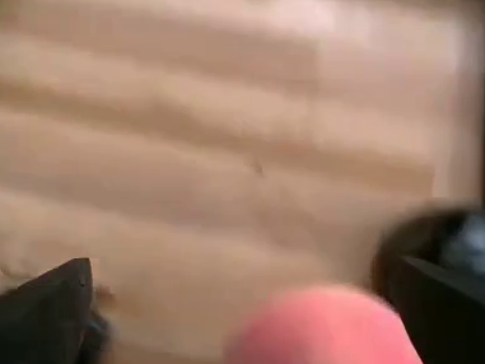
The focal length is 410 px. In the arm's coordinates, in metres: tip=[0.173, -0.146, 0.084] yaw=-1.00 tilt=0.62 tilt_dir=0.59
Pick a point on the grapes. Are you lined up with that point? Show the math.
Grapes: pixel (89, 354)
Going straight down, the gripper lands at: (232, 291)
Gap right in the picture ≈ -0.067 m
Gap up in the picture ≈ -0.029 m
Picture right, in the arm's axes = (cos(yaw), sin(yaw)) = (cos(-1.00), sin(-1.00)) = (0.540, -0.841)
Picture up, in the arm's axes = (-sin(yaw), cos(yaw)) = (0.841, 0.540)
Move = gap right · picture right + gap up · picture up = -0.067 · (0.540, -0.841) + (-0.029) · (0.841, 0.540) = (-0.061, 0.041) m
Target = tip + move = (0.173, -0.146) + (-0.061, 0.041) = (0.112, -0.105) m
Distance to move = √((-0.061)² + 0.041²) = 0.073 m
Lined up (within 0.02 m)? 0.073 ≥ 0.02, so no
